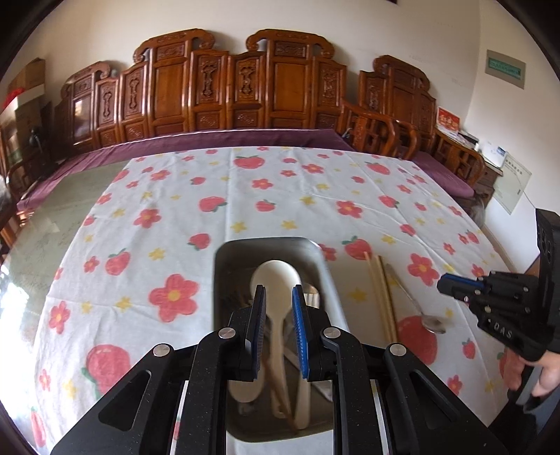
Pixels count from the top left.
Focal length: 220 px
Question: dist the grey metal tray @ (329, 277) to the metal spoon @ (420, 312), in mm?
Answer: 165 mm

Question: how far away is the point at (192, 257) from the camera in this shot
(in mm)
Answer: 290 mm

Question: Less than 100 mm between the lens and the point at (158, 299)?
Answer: No

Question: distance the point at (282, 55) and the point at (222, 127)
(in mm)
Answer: 564 mm

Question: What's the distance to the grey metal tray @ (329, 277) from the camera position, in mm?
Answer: 222 mm

